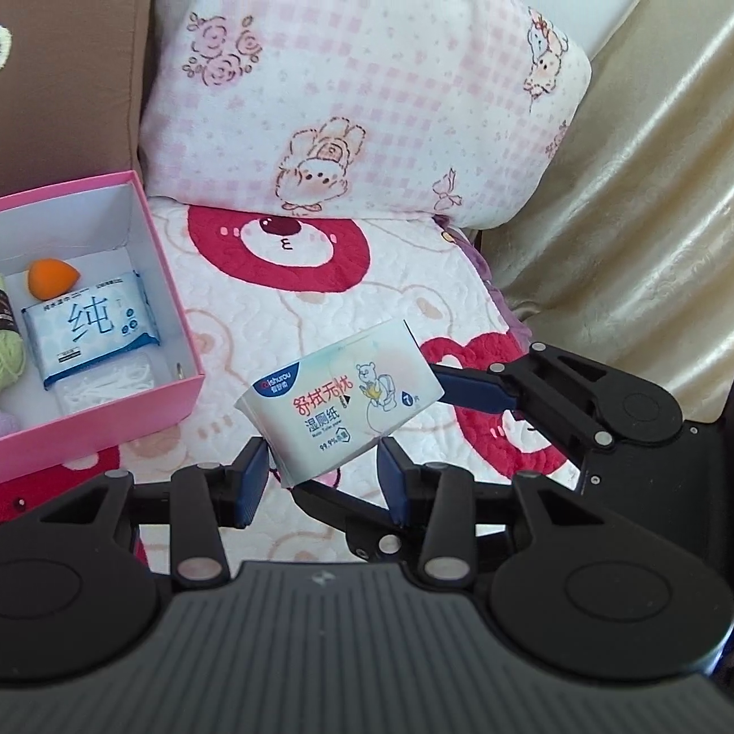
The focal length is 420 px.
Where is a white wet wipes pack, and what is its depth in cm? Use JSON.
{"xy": [324, 409], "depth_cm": 16.0}
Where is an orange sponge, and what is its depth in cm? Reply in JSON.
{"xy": [51, 279], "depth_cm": 33.2}
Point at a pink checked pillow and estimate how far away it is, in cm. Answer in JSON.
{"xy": [305, 108], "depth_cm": 39.5}
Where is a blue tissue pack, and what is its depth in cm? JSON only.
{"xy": [105, 319], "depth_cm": 34.9}
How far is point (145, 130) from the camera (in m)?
0.377
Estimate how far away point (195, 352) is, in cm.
27.8
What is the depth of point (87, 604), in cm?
4.8
